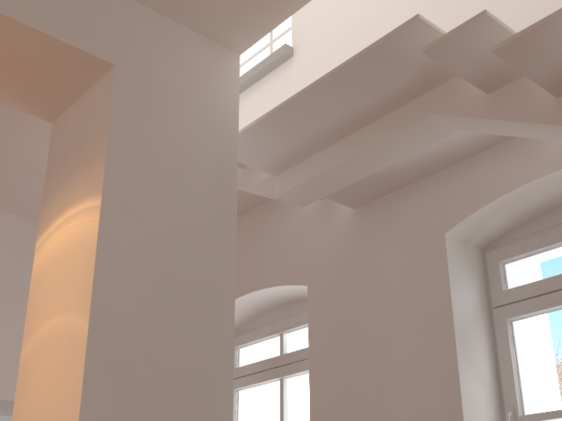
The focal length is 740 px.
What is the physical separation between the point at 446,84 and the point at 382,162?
589 millimetres

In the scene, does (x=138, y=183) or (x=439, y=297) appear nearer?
(x=138, y=183)

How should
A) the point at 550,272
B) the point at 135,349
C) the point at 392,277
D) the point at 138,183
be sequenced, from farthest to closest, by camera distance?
the point at 550,272
the point at 392,277
the point at 138,183
the point at 135,349

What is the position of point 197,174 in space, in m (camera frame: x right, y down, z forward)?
(-0.38, -0.17, 3.39)

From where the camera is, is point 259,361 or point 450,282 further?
point 259,361

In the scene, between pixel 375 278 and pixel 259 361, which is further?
pixel 259 361

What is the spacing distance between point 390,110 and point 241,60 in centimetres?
389

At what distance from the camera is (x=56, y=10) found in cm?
317

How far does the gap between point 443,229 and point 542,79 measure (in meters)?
1.38

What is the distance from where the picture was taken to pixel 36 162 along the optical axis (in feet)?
16.0

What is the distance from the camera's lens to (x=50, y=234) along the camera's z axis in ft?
10.9

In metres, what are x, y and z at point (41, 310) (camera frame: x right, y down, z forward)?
(-1.04, 0.43, 3.15)

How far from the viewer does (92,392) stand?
2680 mm

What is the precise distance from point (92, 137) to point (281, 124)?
0.99 meters

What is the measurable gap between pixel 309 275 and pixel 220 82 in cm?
163

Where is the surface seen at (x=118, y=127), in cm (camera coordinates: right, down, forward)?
(-70, -36, 318)

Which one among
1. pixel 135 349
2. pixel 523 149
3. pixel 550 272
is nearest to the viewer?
pixel 135 349

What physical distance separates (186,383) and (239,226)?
107 inches

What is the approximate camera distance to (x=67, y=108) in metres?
3.59

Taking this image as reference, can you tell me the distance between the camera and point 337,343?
4449 mm

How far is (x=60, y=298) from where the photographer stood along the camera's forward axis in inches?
119

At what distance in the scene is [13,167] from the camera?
494 cm

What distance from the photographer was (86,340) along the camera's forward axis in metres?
2.74
